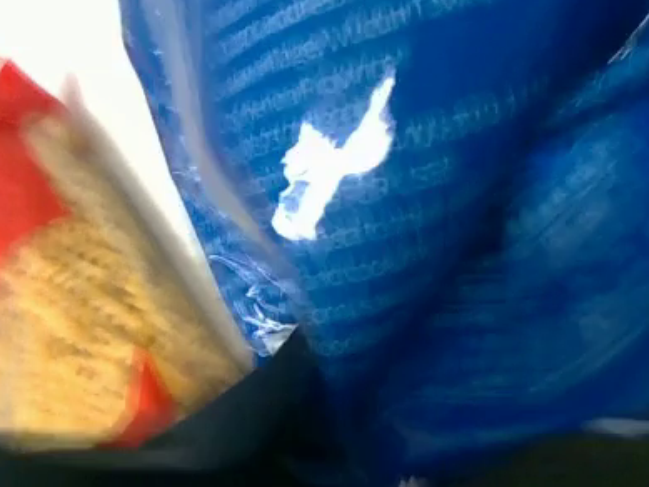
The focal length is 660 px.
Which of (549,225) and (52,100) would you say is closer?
(549,225)

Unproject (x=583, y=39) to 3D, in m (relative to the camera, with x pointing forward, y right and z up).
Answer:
(0.078, 0.032, 0.025)

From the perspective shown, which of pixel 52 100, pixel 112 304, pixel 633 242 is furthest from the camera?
pixel 52 100

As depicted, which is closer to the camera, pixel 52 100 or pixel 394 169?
pixel 394 169

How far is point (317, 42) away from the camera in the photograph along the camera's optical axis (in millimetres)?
85

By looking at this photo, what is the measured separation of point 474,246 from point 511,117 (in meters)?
0.017

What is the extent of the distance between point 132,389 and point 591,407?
6.44 inches

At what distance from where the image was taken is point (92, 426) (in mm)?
221

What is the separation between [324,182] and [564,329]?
0.120 feet

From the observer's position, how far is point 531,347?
8.4 cm

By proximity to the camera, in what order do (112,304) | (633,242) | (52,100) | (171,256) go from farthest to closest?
(52,100) → (171,256) → (112,304) → (633,242)

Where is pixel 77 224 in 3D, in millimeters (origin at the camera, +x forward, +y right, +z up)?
(245, -87, 7)

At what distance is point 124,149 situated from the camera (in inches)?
10.58

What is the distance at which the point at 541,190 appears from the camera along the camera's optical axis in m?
0.082

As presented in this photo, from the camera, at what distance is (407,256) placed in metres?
0.083

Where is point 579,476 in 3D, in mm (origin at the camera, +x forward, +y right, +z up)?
(31, 13, -12)

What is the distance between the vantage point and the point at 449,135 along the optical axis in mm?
79

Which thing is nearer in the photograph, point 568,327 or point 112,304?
point 568,327

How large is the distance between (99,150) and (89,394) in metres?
0.106

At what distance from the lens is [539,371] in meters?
0.083

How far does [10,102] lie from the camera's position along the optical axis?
0.883 feet

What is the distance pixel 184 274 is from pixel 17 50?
0.157 meters
